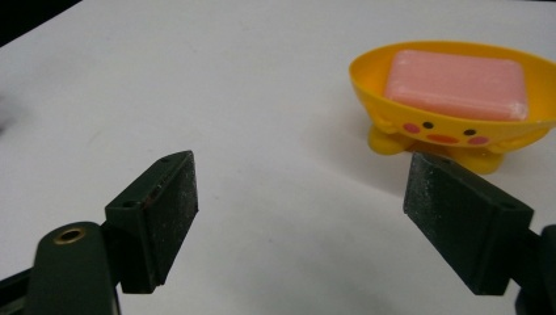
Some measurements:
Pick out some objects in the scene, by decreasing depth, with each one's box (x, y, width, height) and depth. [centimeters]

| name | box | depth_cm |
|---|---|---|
| pink soap bar | [384, 50, 144, 71] | 17.0 |
| yellow soap dish | [350, 41, 206, 132] | 16.6 |

